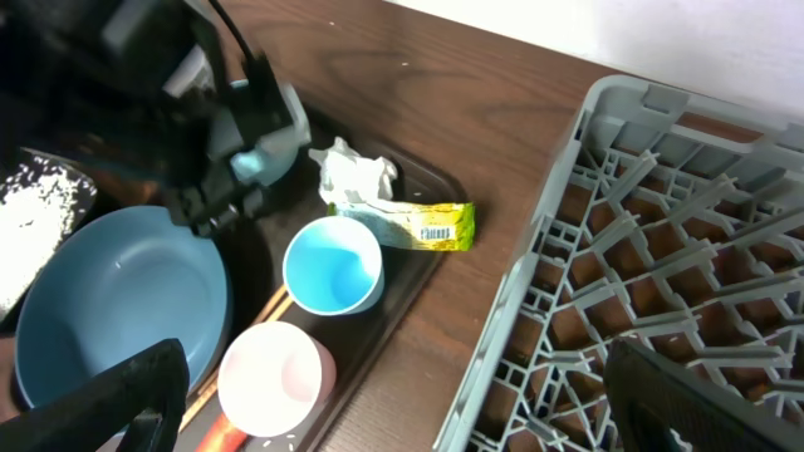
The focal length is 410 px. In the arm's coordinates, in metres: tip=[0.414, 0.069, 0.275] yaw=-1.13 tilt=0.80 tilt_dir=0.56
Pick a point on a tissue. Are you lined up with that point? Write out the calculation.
Tissue: pixel (358, 177)
Going straight down, the gripper lands at: (438, 377)
Offset right in the picture ≈ -0.071 m
Offset up in the picture ≈ 0.180 m
Picture right, in the arm's axes = (cos(yaw), sin(yaw)) = (cos(-1.13), sin(-1.13)) = (0.427, -0.904)
Picture up, in the arm's axes = (-sin(yaw), cos(yaw)) = (0.904, 0.427)
Move = offset right × picture right + offset up × picture up = -0.071 × (0.427, -0.904) + 0.180 × (0.904, 0.427) = (0.132, 0.141) m
Goal = tip + move = (0.414, 0.069) + (0.132, 0.141) = (0.546, 0.210) m
Distance to move = √(0.132² + 0.141²) = 0.193 m
Lined up (within 0.02 m)? 0.193 ≥ 0.02, so no
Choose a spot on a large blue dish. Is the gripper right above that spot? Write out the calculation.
Large blue dish: pixel (130, 289)
Going straight down, the gripper lands at: (438, 377)
Offset right in the picture ≈ -0.313 m
Offset up in the picture ≈ 0.082 m
Picture right, in the arm's axes = (cos(yaw), sin(yaw)) = (cos(-1.13), sin(-1.13)) = (0.427, -0.904)
Picture up, in the arm's axes = (-sin(yaw), cos(yaw)) = (0.904, 0.427)
Move = offset right × picture right + offset up × picture up = -0.313 × (0.427, -0.904) + 0.082 × (0.904, 0.427) = (-0.060, 0.318) m
Goal = tip + move = (0.414, 0.069) + (-0.060, 0.318) = (0.354, 0.387) m
Distance to move = √((-0.060)² + 0.318²) = 0.324 m
Lined up (within 0.02 m)? 0.324 ≥ 0.02, so no
